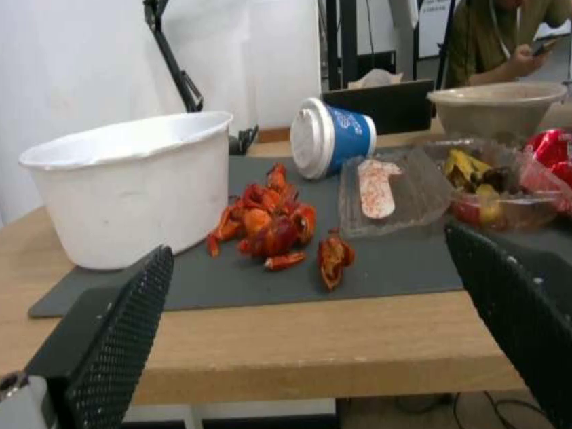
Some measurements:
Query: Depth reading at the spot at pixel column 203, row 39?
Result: It's about 78.6 cm away.
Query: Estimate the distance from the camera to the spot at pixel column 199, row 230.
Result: It's about 34.9 cm away.
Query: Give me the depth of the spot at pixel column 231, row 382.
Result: 21.4 cm from the camera.
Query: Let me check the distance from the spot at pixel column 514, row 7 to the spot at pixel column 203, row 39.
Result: Best guess: 150.2 cm.
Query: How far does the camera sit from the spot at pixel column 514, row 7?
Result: Estimated at 153.5 cm.
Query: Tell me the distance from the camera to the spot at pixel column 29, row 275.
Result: 34.6 cm.
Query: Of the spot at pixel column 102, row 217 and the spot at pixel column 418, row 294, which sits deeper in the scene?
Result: I'd go with the spot at pixel column 102, row 217.
